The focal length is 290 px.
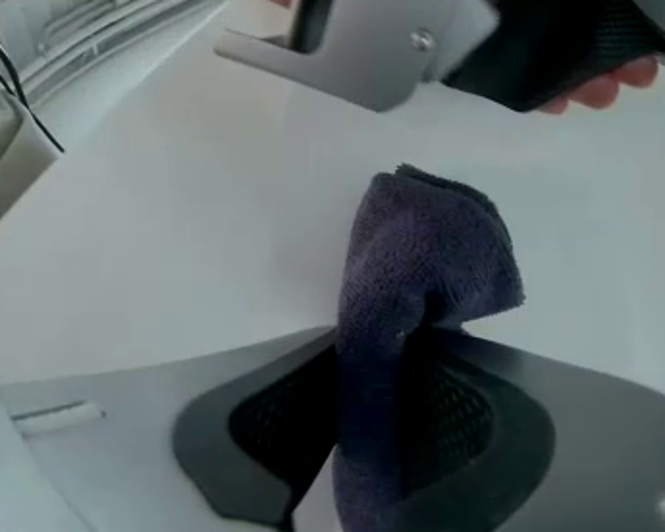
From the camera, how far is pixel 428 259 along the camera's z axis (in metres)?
0.066

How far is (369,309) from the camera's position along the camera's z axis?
0.233 feet

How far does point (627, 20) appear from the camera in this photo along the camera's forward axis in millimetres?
47

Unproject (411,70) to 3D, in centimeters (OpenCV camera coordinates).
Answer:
(2.2, -5.7, 7.0)

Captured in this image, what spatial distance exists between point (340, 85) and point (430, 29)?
32 mm

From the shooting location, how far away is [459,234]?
6.7 centimetres

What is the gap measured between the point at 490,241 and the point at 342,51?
7.0 centimetres

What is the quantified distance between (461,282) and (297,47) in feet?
0.302

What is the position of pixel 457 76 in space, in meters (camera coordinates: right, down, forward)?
(0.051, -0.076, 0.094)

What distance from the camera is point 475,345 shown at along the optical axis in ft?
0.225

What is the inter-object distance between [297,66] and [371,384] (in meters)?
0.094

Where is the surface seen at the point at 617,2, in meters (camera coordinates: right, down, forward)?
(0.099, -0.085, 0.044)

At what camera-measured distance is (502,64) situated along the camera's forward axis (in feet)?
0.276

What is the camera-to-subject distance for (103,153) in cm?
11.4

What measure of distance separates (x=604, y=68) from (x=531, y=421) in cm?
12.7

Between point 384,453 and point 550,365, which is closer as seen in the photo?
point 550,365

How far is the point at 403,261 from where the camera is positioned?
0.219ft

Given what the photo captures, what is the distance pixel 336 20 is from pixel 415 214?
0.061m

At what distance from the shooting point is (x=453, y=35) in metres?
0.064
